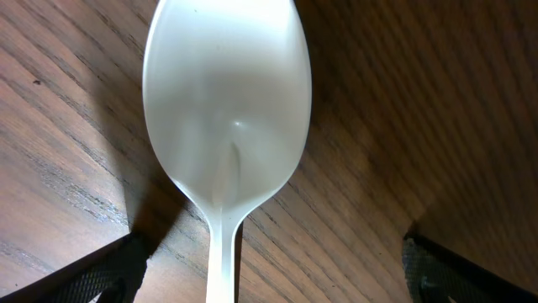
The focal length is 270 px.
Could you tell me how far to the left or right the spoon @ (x=227, y=88) is from the fingers? I need it in centimetres. No need to be exact.
Answer: left by 1
In the wrist camera, up or down from the end effector centerline, how far is the spoon @ (x=227, y=88)? I need it in centimetres. No need to be exact.
Answer: up by 6
